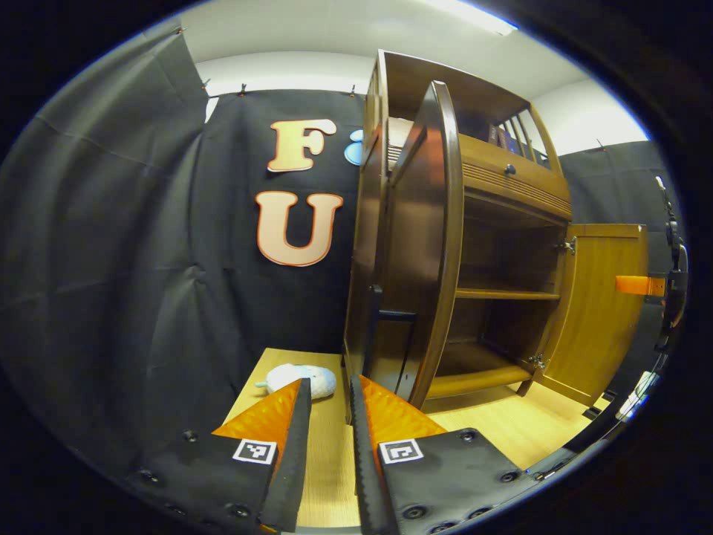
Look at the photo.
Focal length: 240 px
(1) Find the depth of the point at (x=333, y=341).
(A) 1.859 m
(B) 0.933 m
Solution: B
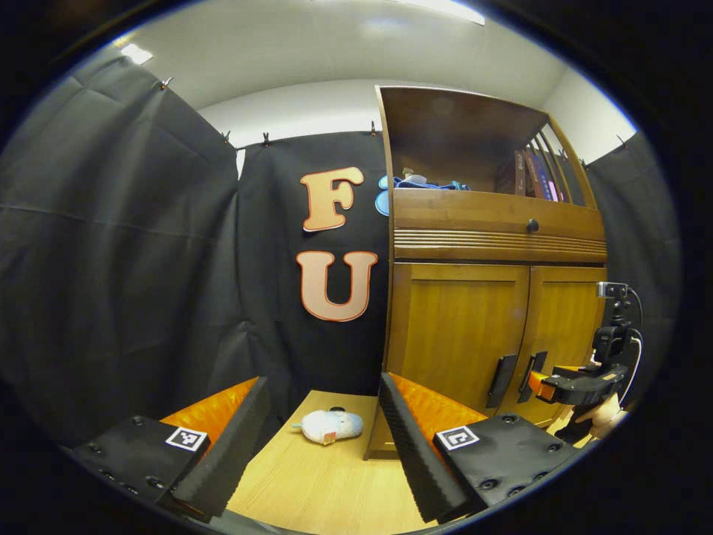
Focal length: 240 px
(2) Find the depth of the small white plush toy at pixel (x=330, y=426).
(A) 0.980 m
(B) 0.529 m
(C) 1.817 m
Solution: B
